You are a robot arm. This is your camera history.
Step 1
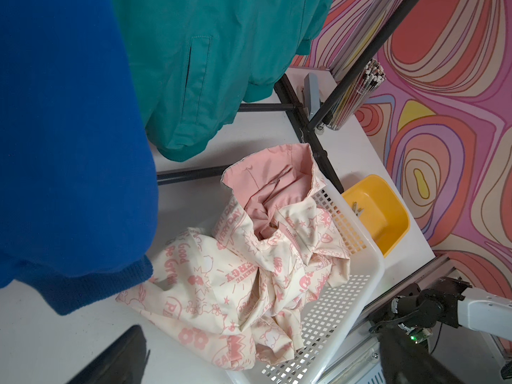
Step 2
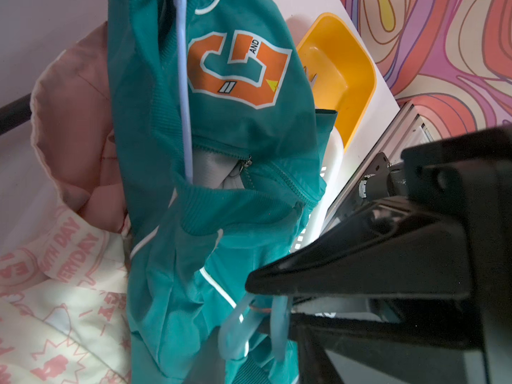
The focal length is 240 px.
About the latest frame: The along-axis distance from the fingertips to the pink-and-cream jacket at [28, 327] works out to 0.03 metres.
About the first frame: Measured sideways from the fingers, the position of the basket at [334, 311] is 0.13 metres right.
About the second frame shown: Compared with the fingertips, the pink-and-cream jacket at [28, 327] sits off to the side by 0.14 metres left.
